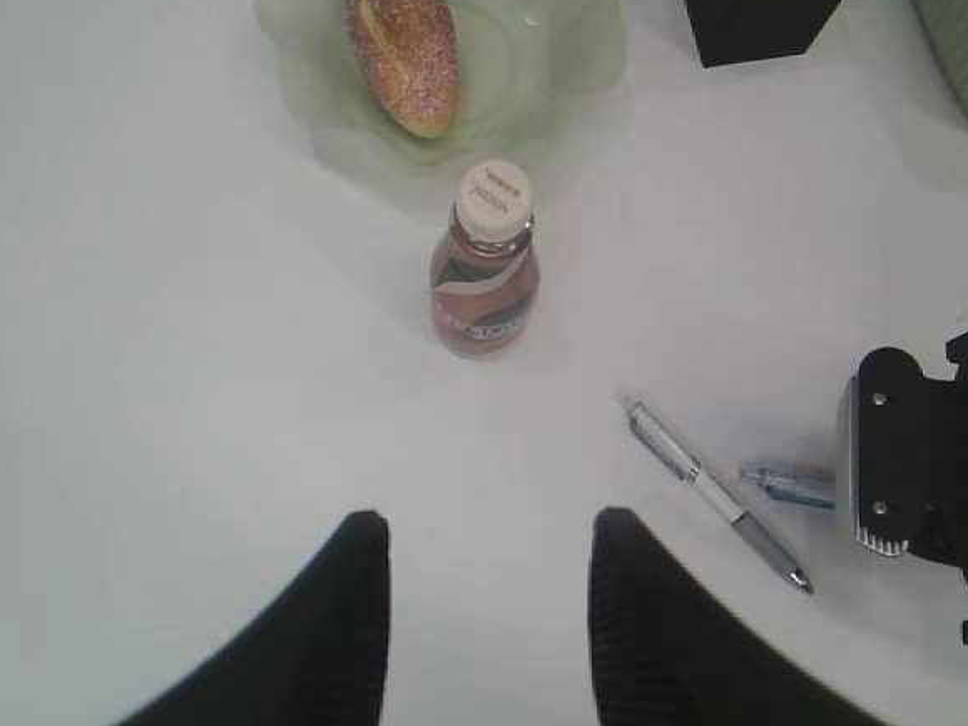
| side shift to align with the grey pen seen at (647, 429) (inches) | 4 to the right |
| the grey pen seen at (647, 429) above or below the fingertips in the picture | above |
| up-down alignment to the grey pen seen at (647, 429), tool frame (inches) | 5 down |
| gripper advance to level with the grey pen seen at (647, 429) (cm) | 33 |
